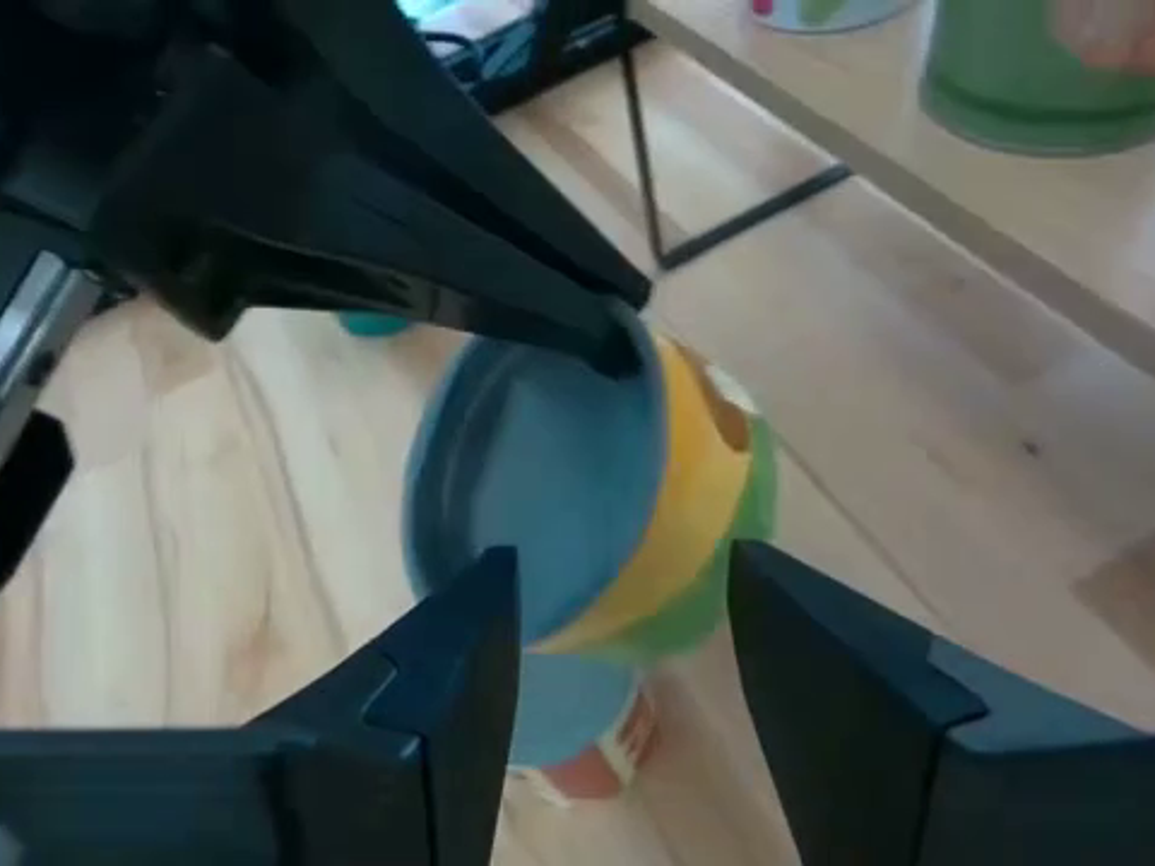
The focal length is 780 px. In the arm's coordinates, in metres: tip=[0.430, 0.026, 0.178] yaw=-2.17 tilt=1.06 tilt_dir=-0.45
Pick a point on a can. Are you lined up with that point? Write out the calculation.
Can: pixel (578, 494)
Going straight down, the gripper lands at: (641, 627)
Error right in the image ≈ -0.010 m
Error up in the image ≈ 0.027 m
Image right, in the arm's axes = (cos(yaw), sin(yaw)) = (cos(-2.17), sin(-2.17)) = (-0.564, -0.826)
Image up, in the arm's axes = (-sin(yaw), cos(yaw)) = (0.826, -0.564)
Move = error right * image right + error up * image up = -0.010 * (-0.564, -0.826) + 0.027 * (0.826, -0.564) = (0.028, -0.007) m
Target = tip + move = (0.430, 0.026) + (0.028, -0.007) = (0.458, 0.019) m
Length of the move = sqrt(0.028^2 + (-0.007)^2) = 0.029 m
Lined up (within 0.02 m)? 0.029 >= 0.02, so no
